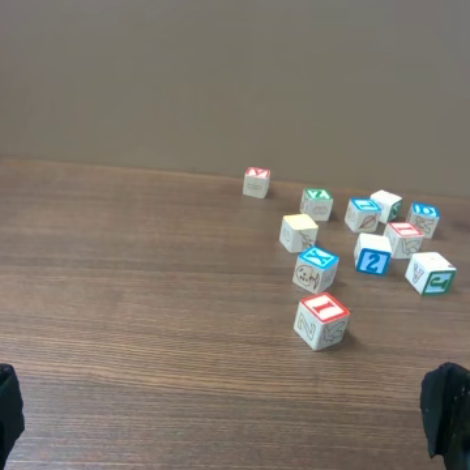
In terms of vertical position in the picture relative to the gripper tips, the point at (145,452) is further down.
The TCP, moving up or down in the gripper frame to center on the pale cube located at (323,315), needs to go 12.8 cm down.
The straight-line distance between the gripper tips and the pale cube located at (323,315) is 24.8 cm.
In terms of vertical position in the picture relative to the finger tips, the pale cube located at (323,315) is further up.
